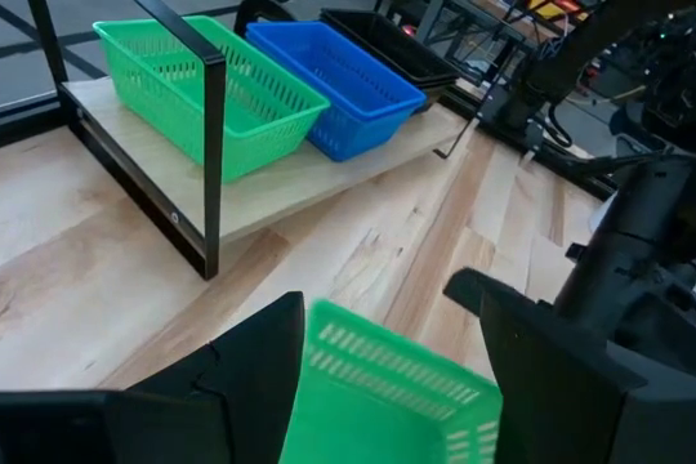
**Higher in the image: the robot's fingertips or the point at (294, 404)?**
the robot's fingertips

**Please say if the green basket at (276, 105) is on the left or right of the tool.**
left

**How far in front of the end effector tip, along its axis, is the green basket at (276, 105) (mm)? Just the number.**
307

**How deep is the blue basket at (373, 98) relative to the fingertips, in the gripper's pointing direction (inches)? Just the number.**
15.0

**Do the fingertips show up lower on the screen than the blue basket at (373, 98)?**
yes

